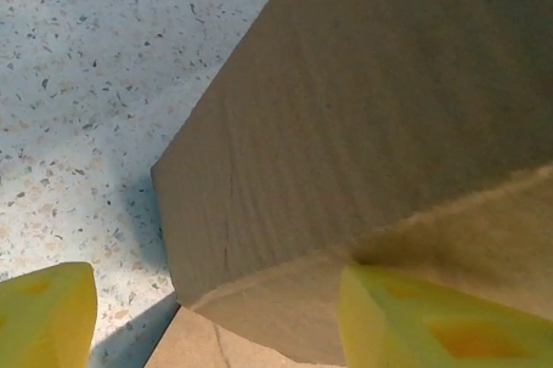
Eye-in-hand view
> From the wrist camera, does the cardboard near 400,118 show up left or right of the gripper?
right
